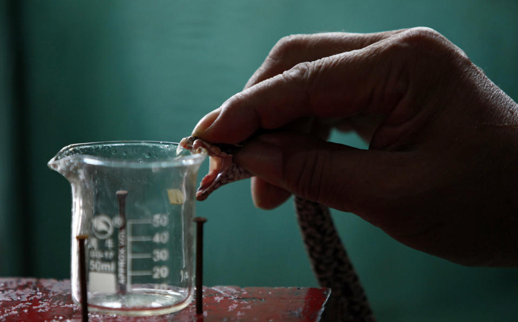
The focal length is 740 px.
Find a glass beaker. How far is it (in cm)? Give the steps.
Pixel: (132, 224)
Edge pixels: (121, 141), (145, 314)
Span in pixels = sqrt((145 - 121)**2 + (314 - 141)**2) = 175 px
True span ~ 5.9 cm
Depth = focal length * true span / span in pixels = 740 * 5.9 / 175 = 24.9 cm
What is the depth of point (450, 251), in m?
0.292
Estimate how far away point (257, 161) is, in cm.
29.0
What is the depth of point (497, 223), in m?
0.282
